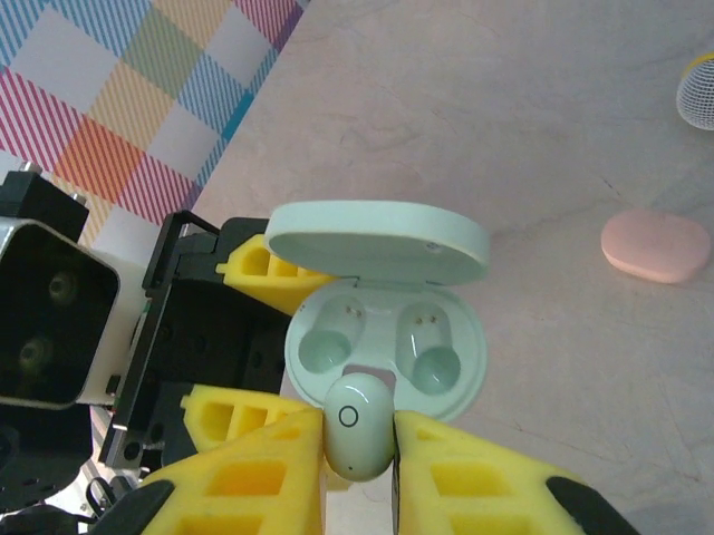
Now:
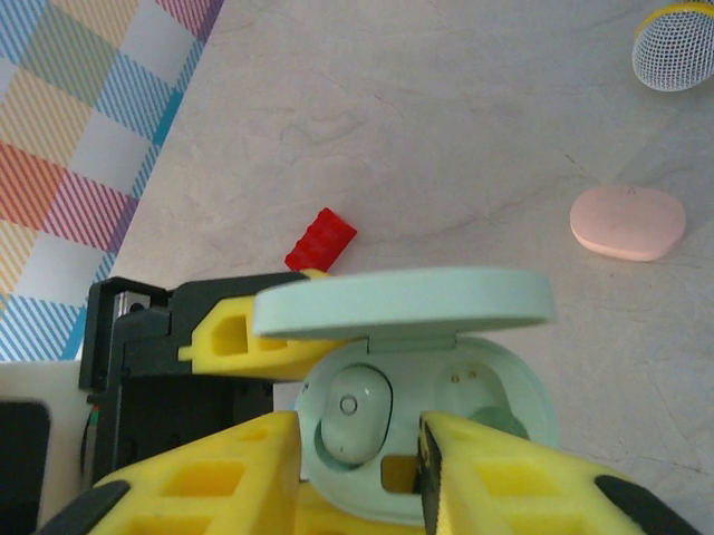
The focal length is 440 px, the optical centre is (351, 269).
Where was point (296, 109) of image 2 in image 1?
[357, 118]
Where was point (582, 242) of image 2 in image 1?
[611, 260]
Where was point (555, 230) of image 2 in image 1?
[586, 247]
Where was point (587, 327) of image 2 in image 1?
[607, 338]
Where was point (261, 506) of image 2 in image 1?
on the gripper
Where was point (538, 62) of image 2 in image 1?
[588, 94]
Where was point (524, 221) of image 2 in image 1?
[559, 237]
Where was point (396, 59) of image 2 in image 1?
[456, 80]
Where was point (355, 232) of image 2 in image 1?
hidden
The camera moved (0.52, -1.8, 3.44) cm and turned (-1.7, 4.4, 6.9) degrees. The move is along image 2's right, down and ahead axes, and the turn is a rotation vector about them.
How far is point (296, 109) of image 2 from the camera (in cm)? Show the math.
In image 1: (357, 118)
Lens distortion: small
Without the rotation = (357, 118) rotated by (1.7, -4.4, -6.9) degrees = (304, 105)
Shift in x = 304 − 296 = 8 px, too small to triangulate
Depth ≈ 47.3 cm
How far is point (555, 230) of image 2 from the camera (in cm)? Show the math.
In image 1: (586, 247)
Lens distortion: small
Without the rotation = (586, 247) rotated by (1.7, -4.4, -6.9) degrees = (540, 210)
Shift in y = 210 − 230 = -20 px
Pixels from centre = 210 − 269 = -59 px
Depth = (focal length × move down − pixels from centre × move ahead) ÷ shift = (440 × (-1.8) − (-59) × 3.44) ÷ (-20) = (-792 − (-202.96)) ÷ (-20) = -589.04 ÷ (-20) = 29.5 cm
